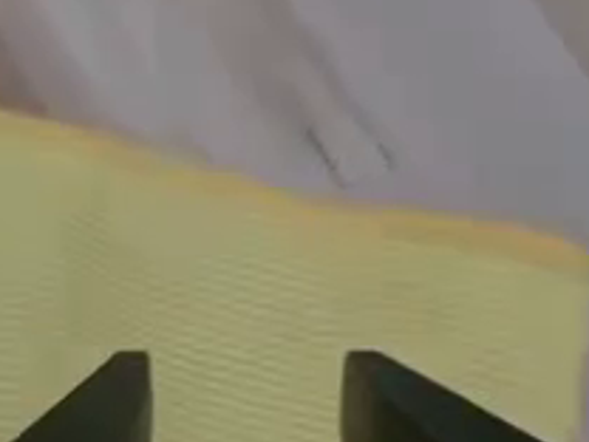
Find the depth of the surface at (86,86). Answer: 17.8 cm or so.
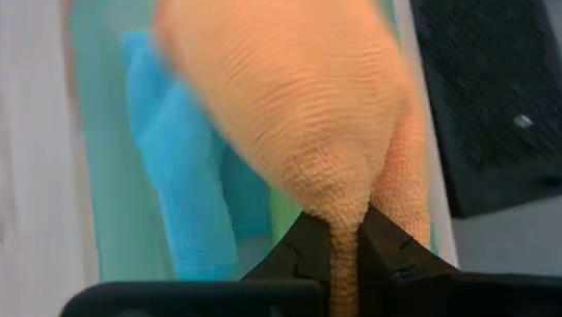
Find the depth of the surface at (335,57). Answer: 9.6 cm or so.
